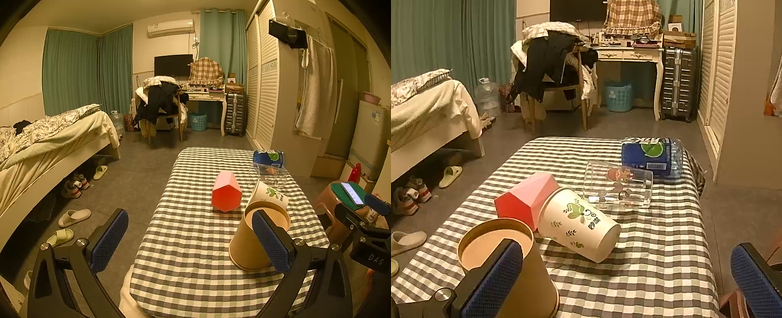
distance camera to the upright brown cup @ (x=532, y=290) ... 188 millimeters
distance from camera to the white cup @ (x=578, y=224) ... 270 millimeters
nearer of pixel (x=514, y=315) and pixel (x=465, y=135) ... Pixel (x=514, y=315)
